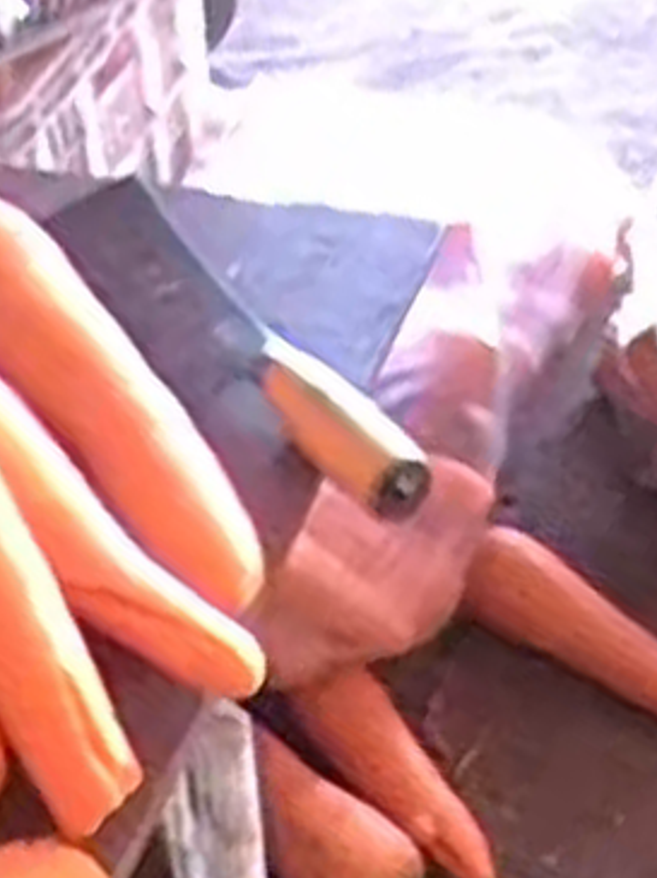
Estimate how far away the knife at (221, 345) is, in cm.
74.4
